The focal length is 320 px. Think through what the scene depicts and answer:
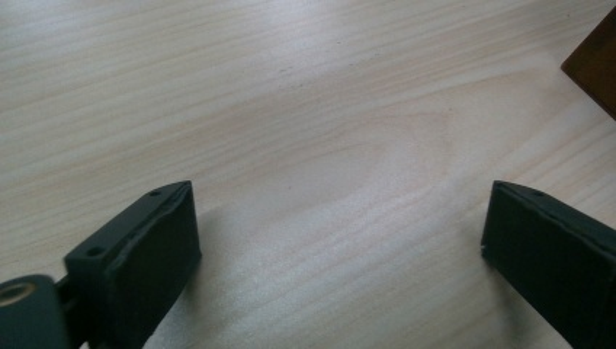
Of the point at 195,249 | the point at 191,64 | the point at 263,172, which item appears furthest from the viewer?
the point at 191,64

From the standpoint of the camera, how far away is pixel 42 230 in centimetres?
10.4

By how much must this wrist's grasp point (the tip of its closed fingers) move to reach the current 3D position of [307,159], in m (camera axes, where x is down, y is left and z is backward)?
(-0.013, 0.010, -0.002)

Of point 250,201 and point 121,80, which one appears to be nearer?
point 250,201

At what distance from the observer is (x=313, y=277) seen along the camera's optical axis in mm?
97

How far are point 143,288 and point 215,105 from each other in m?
0.08

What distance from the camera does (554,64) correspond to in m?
0.14

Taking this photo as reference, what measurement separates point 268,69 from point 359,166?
6.0 cm

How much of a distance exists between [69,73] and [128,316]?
0.12 m

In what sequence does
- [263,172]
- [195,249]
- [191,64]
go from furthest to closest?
[191,64]
[263,172]
[195,249]

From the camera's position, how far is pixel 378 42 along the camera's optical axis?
14.2 centimetres

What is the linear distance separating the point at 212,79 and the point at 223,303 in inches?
3.51

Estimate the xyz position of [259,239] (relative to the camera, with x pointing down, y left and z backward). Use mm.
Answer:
(21, 16, -102)

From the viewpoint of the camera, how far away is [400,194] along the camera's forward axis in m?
0.11

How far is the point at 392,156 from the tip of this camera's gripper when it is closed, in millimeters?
26

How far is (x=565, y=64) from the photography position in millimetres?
134

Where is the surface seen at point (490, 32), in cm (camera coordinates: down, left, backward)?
(-6.6, -8.4, -14.5)

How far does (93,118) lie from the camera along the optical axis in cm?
12.4

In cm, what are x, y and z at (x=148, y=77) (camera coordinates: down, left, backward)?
(-4.1, 6.8, -13.4)

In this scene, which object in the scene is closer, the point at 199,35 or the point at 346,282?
the point at 346,282

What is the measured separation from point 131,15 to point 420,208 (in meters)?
0.16

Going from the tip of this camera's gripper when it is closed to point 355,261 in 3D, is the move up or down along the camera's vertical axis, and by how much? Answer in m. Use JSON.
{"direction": "down", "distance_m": 0.020}

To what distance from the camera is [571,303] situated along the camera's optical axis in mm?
60

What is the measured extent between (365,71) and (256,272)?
0.09 m

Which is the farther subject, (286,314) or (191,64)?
(191,64)

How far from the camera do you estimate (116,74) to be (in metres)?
0.14

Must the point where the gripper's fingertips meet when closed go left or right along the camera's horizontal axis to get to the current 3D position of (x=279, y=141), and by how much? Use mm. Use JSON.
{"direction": "left", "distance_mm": 20}
